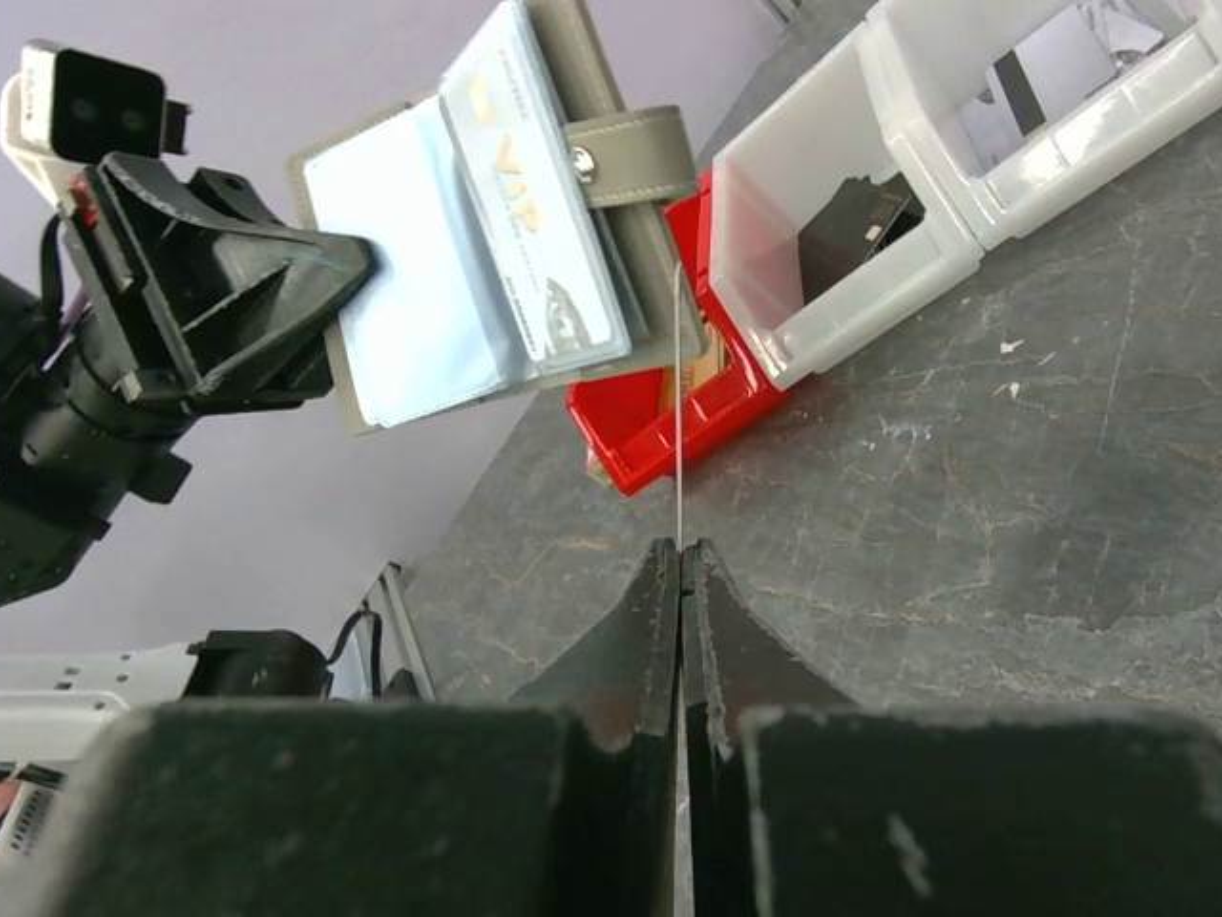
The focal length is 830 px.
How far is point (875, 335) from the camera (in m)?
0.42
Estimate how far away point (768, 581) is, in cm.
39.7
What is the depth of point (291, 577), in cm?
81.1
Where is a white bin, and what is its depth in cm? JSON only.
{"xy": [894, 71], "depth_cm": 39.9}
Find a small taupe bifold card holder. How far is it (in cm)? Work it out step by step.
Location: (506, 182)
Edge pixels: (464, 48), (540, 388)
Size in pixels = √((540 − 464)² + (388 − 48)²) = 348 px
Real size ≈ 10.0 cm
Distance from the camera = focal length × real size / size in pixels = 830 × 10.0 / 348 = 23.9 cm
